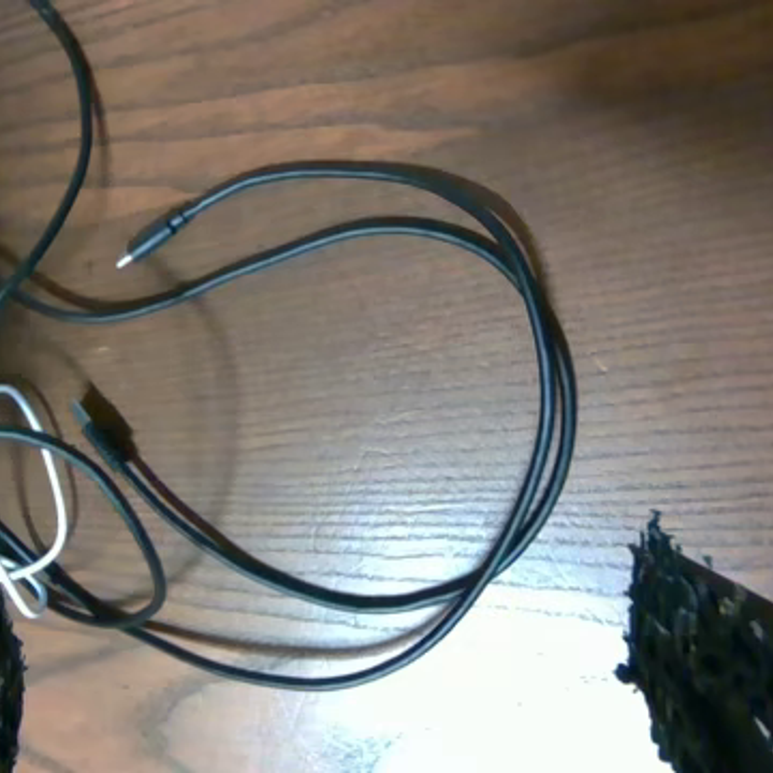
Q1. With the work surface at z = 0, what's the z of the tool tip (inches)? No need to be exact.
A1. ~6 inches.

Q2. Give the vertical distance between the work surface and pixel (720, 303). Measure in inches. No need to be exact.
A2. ~0 inches.

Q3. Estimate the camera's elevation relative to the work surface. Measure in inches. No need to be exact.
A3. ~9 inches.

